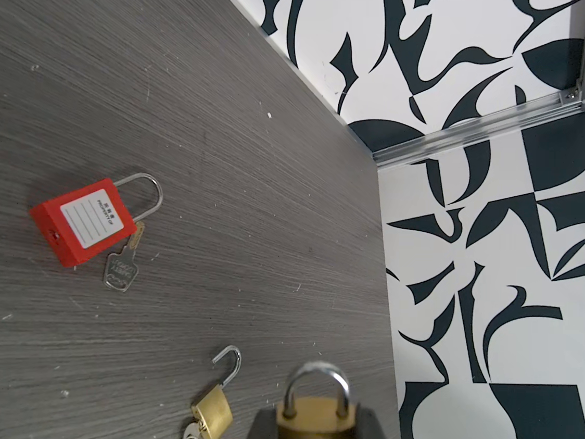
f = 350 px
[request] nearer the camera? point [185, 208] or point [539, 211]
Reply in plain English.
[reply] Between point [539, 211] and point [185, 208], the nearer to the camera turns out to be point [185, 208].
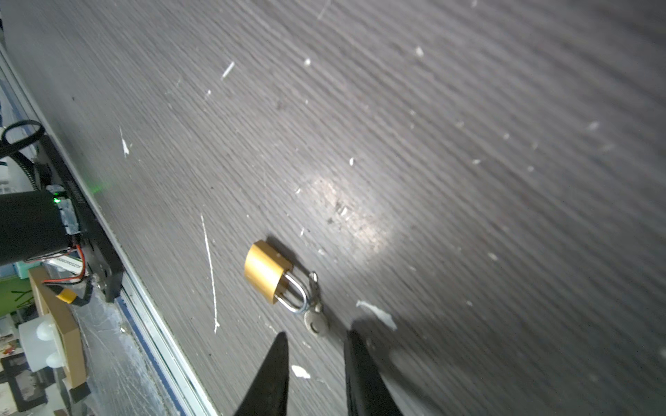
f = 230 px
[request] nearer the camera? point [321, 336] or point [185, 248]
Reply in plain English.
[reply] Between point [185, 248] and point [321, 336], the nearer to the camera turns out to be point [321, 336].
